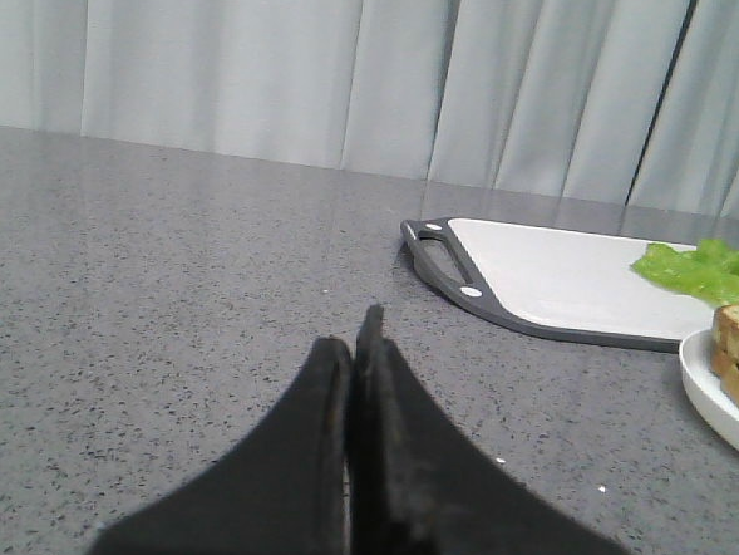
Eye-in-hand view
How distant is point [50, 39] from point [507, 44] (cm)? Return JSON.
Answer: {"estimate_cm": 53.7}
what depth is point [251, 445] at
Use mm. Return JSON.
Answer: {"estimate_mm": 80}
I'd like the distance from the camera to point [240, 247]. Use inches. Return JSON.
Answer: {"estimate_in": 18.7}
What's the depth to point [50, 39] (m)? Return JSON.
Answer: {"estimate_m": 0.693}
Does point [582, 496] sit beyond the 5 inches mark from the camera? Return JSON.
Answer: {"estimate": true}
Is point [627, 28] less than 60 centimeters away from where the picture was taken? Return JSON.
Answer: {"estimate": false}
